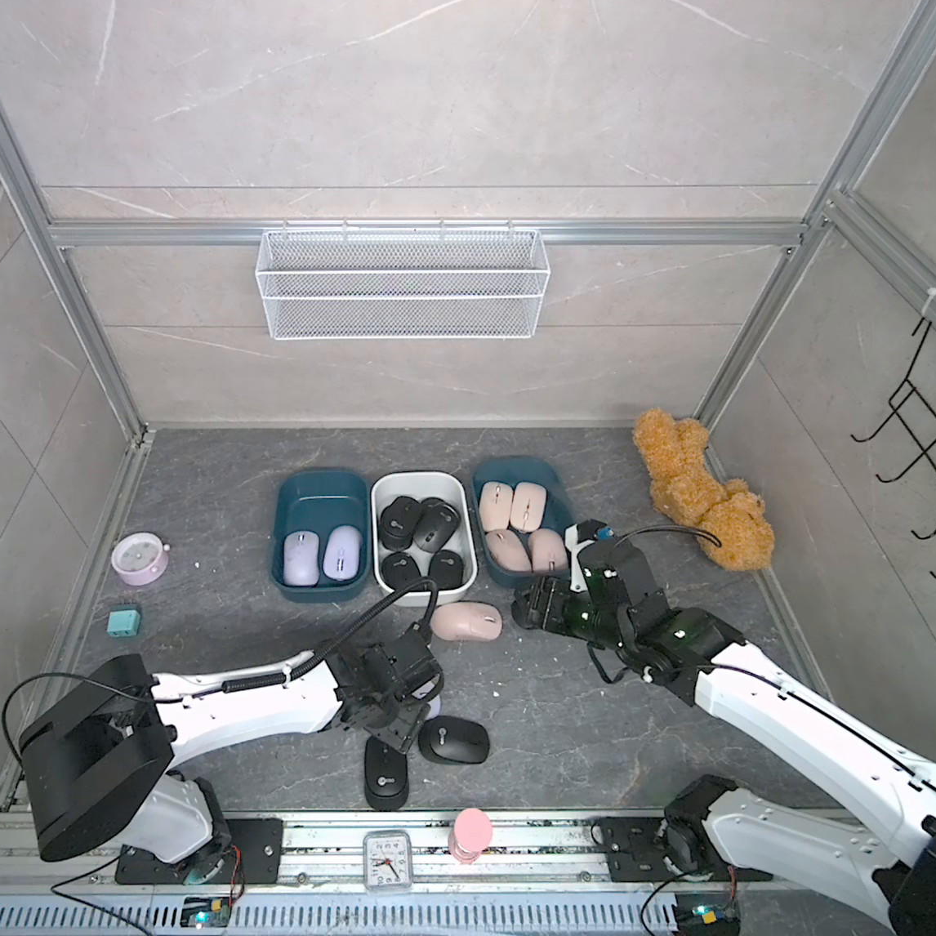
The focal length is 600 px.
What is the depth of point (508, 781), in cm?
80.9
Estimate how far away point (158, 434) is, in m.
1.228
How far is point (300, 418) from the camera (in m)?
1.269
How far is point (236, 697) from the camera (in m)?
0.500
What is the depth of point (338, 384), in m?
1.191
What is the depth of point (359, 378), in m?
1.187
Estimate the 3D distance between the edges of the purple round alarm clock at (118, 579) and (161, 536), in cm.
9.5
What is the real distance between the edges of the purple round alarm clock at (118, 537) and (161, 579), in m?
0.112
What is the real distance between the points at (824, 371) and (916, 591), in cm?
35.9
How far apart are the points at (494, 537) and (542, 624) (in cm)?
32.1
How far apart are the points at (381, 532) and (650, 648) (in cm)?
50.8
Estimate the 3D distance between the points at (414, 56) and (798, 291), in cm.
73.3
